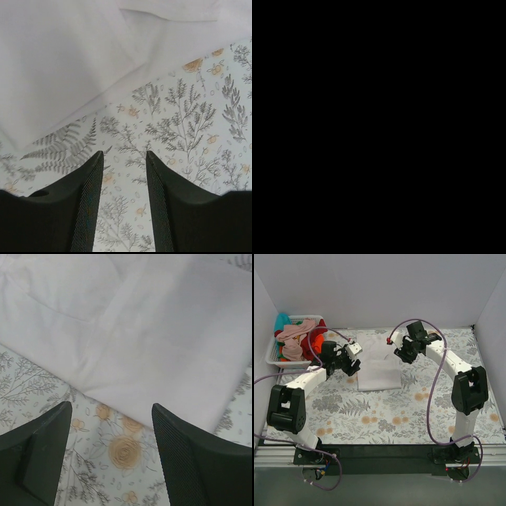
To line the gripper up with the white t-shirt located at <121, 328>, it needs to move 0.5 inches to the right.
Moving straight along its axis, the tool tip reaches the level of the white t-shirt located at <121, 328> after 5.8 inches.
